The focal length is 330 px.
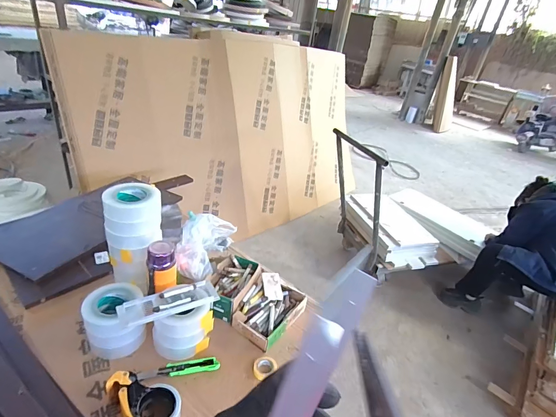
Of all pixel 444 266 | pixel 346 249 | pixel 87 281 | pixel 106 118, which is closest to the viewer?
pixel 87 281

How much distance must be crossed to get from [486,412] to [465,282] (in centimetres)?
73.8

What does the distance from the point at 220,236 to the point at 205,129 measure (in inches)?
47.56

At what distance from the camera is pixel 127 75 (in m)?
1.877

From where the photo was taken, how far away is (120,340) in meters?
0.843

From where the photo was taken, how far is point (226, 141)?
223.9 centimetres

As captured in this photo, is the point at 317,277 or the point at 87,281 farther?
the point at 317,277

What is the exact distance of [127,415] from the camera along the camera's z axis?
691 mm

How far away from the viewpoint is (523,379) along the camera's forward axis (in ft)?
4.998

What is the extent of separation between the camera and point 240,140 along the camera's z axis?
228.0cm

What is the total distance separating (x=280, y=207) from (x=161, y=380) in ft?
6.173

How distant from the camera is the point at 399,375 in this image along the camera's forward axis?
167.2 centimetres

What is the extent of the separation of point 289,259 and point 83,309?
4.999ft

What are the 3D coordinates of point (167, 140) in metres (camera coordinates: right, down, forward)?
(-0.692, -0.423, 2.059)

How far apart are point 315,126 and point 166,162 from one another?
1378mm

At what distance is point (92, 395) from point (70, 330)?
21.5cm

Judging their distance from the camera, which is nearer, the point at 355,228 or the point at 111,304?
the point at 111,304

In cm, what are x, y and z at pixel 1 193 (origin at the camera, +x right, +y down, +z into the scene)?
(-177.6, -9.8, 211.1)

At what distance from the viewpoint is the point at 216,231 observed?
3.807 ft

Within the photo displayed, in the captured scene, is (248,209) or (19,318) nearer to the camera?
(19,318)

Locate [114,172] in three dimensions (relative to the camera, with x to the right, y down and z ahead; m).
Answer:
(-0.939, -0.210, 1.889)

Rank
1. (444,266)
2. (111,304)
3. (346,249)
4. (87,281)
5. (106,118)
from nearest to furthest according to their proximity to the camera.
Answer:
(111,304)
(87,281)
(106,118)
(444,266)
(346,249)

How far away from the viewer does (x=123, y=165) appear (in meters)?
1.917
